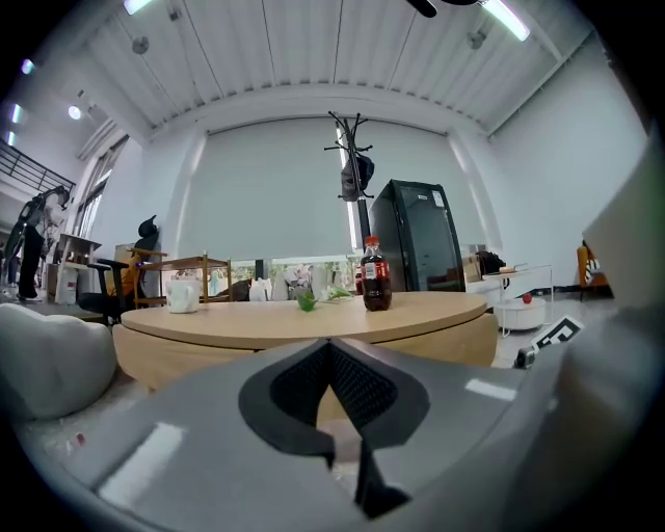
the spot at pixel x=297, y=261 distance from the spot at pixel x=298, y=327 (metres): 1.2
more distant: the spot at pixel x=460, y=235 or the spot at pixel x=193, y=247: spot at pixel x=460, y=235
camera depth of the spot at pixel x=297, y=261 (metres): 1.4
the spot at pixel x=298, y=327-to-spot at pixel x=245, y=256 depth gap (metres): 1.0
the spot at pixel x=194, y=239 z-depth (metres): 1.3
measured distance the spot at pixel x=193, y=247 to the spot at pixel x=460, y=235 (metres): 2.8
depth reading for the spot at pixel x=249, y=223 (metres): 1.3
